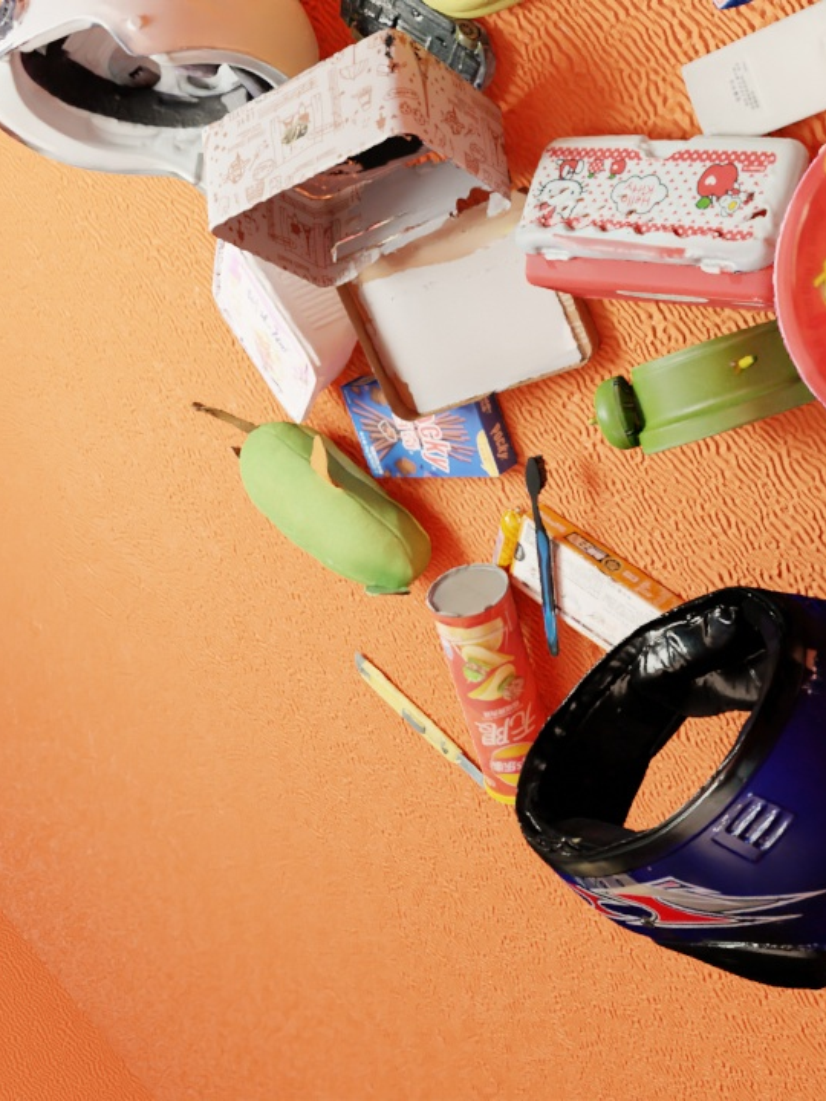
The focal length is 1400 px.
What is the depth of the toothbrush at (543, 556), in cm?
109.8
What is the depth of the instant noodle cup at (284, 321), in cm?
112.7
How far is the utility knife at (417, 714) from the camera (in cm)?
137.2
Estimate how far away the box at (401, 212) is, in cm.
97.4
